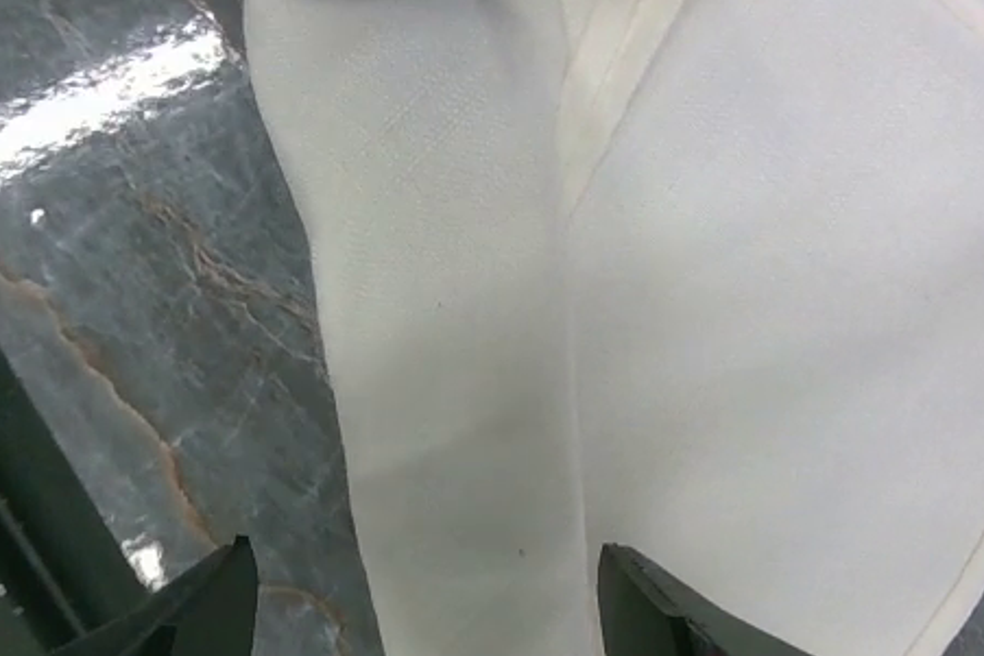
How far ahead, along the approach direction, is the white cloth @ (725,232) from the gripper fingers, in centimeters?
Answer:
8.4 centimeters
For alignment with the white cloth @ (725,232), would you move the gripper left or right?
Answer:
right
